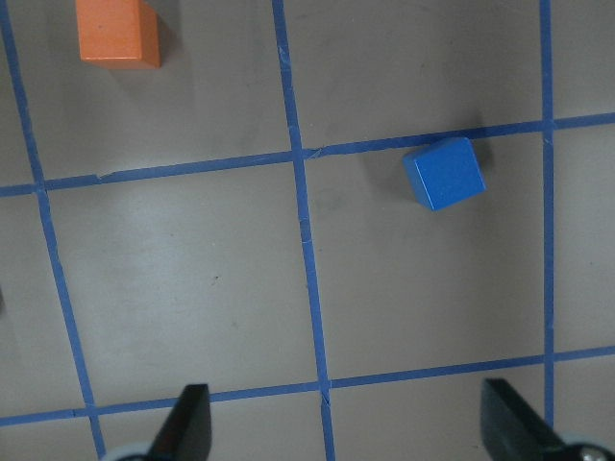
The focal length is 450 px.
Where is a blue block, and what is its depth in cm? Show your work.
Pixel: (443, 170)
Opposite edges: (412, 186), (476, 160)
Span in pixels = sqrt((476 - 412)^2 + (186 - 160)^2) = 69 px
Real span ≈ 5.8 cm
Distance = focal length * real span / span in pixels = 450 * 5.8 / 69 = 37.8 cm
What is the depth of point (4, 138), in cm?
41.3
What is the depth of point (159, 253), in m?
0.44
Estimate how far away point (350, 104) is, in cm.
41.3
